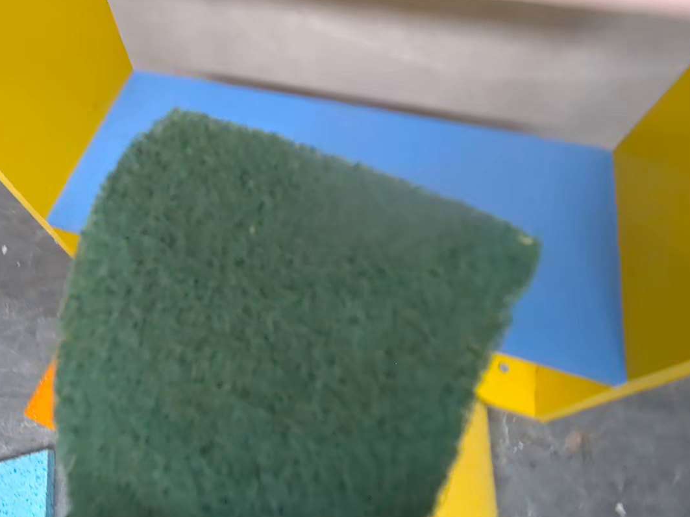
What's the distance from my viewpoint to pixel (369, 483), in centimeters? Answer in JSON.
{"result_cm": 7.3}
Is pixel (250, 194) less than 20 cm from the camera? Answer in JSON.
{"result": true}
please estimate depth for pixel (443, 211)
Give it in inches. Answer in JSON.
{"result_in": 3.0}
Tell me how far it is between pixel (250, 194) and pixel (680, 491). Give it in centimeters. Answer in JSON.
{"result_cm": 55.2}
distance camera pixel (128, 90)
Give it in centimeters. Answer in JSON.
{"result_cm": 43.9}
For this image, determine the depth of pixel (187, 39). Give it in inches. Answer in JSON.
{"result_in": 16.3}
